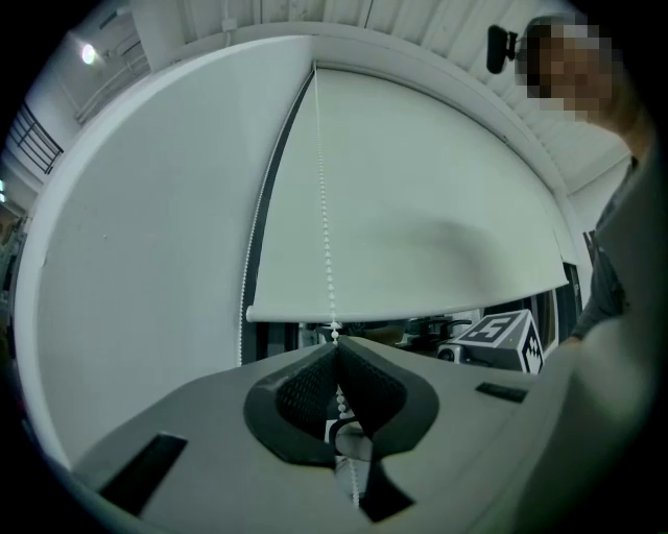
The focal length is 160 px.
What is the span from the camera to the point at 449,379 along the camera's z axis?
47 millimetres

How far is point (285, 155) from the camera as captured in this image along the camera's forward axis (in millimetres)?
290

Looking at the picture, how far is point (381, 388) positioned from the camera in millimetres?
63

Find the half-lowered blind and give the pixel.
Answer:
[418,198]

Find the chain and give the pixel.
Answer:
(323, 209)

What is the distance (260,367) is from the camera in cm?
6.2

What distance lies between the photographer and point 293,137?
315 mm
